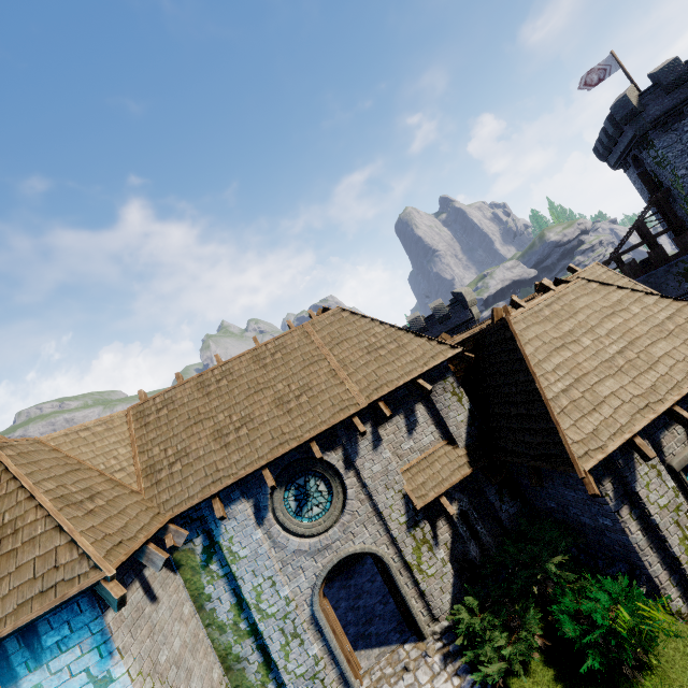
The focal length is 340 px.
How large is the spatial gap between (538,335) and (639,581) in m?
5.71

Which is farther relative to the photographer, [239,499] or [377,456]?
[377,456]

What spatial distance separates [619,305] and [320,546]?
10.4m

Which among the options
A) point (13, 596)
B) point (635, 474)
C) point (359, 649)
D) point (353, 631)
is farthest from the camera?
point (353, 631)

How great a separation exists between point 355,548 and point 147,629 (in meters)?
4.67

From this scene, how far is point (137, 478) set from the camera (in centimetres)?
870

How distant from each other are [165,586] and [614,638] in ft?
29.4

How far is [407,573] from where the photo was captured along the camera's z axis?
9086 millimetres

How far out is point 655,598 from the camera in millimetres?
7383

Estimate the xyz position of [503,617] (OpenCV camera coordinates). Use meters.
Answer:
(3.55, 6.09, 7.66)

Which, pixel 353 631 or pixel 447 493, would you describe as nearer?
pixel 447 493

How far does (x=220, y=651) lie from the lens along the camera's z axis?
8102 mm

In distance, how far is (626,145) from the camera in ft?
95.4

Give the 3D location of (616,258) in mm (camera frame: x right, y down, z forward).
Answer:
(24001, -7527, 30297)

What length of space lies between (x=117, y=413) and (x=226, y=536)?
4.83m

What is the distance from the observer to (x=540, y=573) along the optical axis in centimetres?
784

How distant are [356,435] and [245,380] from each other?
146 inches

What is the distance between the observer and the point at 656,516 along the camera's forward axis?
726 cm

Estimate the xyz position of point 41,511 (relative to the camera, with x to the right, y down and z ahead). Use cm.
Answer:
(-519, 286, 589)

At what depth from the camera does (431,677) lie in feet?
25.7

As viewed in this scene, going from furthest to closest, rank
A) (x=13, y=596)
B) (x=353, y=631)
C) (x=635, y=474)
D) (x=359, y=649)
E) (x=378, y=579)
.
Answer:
1. (x=378, y=579)
2. (x=353, y=631)
3. (x=359, y=649)
4. (x=635, y=474)
5. (x=13, y=596)

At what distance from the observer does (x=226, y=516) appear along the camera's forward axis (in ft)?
27.0

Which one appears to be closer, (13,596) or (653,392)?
(13,596)
